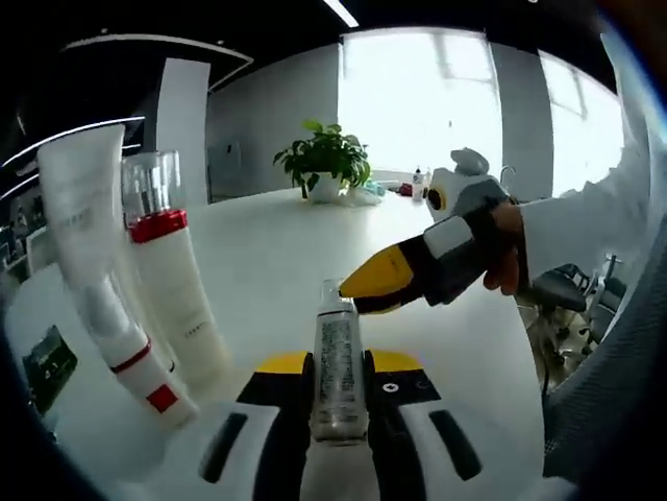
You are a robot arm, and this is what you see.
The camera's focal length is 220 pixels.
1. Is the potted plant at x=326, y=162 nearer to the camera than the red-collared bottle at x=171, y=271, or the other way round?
Should be the red-collared bottle.
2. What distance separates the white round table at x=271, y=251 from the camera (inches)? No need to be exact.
Somewhere near 15 inches.
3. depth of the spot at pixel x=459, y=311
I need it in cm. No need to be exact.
It's about 22 centimeters away.
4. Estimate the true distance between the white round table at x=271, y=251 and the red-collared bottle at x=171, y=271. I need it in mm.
About 287 millimeters.
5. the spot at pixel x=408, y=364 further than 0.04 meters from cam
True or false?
True
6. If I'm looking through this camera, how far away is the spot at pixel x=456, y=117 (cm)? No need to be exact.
Close to 166 centimeters.
